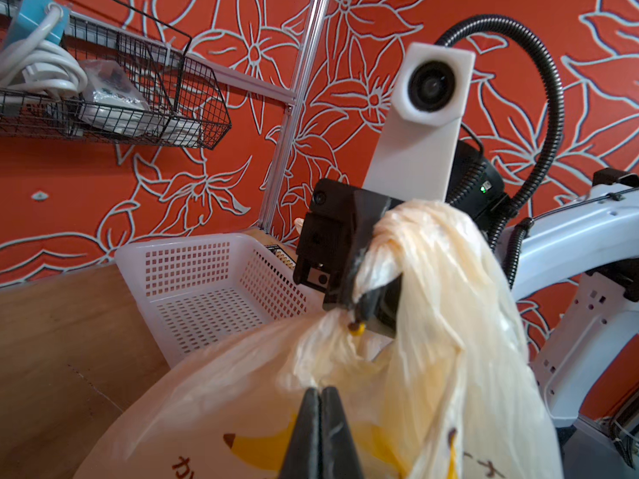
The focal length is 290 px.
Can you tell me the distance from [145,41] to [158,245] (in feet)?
1.030

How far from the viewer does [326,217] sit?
0.565ft

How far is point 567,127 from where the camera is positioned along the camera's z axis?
56.9cm

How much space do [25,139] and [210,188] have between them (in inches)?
14.61

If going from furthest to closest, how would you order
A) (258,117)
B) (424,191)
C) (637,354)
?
(258,117) > (637,354) > (424,191)

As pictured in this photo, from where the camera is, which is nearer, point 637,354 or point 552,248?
point 552,248

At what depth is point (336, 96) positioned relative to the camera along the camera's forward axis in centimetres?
81.9

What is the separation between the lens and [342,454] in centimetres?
6.8

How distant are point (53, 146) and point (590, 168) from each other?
37.80 inches

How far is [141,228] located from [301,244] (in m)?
0.610

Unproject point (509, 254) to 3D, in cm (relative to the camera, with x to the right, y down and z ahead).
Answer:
(15.0, 1.1, 22.9)

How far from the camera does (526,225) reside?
0.817 feet

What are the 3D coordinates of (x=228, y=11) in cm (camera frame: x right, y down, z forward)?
(-18.9, -44.2, 59.8)

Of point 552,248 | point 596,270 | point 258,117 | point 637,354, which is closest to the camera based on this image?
point 552,248

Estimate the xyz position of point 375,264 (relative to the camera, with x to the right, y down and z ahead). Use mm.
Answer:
(17, 7, 91)

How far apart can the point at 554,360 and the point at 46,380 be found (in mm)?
657

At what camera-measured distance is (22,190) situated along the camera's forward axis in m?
0.456

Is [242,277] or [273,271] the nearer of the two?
[273,271]

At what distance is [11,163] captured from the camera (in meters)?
0.432

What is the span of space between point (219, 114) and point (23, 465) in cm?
62.5

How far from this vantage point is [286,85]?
0.835 meters

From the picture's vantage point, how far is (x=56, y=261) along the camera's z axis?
537mm

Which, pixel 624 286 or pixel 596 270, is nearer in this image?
pixel 624 286
